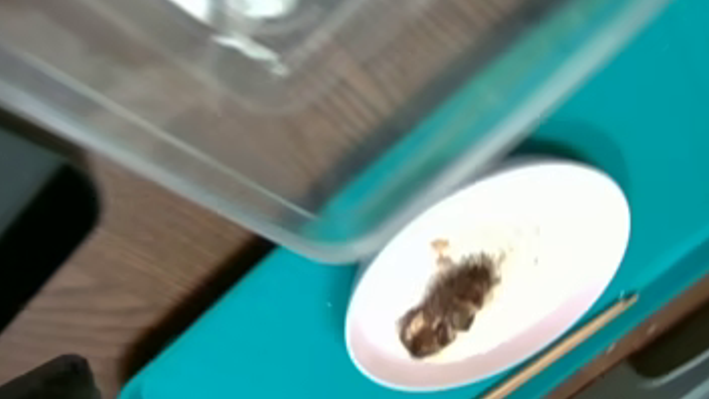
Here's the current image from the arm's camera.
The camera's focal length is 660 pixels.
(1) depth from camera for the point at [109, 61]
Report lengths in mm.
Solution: It's 254 millimetres away.
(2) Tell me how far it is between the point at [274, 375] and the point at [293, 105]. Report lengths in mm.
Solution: Just about 192 millimetres.
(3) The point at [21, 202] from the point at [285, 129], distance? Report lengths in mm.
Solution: They're about 111 millimetres apart.
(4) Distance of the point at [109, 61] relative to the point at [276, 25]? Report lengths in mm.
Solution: ~64 millimetres
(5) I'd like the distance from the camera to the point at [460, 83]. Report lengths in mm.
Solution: Roughly 312 millimetres from the viewpoint.
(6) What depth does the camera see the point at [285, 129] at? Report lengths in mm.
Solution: Around 298 millimetres.
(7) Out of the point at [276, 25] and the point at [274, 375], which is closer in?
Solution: The point at [276, 25] is closest.
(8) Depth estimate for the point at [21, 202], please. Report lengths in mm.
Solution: 280 millimetres, roughly.
